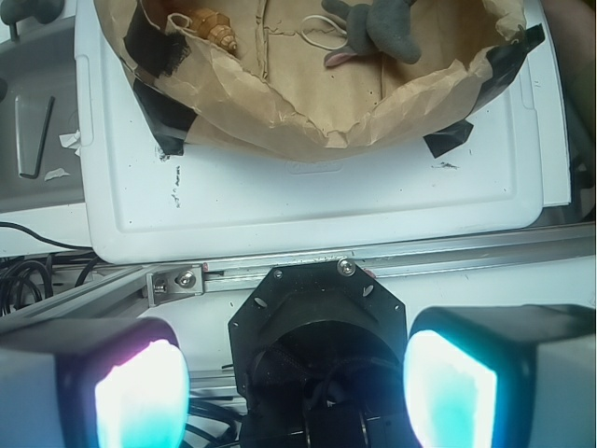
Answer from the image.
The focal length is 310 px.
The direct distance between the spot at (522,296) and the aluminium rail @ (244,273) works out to 0.256 m.
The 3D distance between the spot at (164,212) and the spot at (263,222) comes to 0.083 m.
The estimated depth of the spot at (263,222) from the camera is 0.260 m.
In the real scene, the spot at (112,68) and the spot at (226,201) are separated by 0.155 m, point to point.
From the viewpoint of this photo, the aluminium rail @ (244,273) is 0.257 m away.
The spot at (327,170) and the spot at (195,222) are 0.120 m apart.
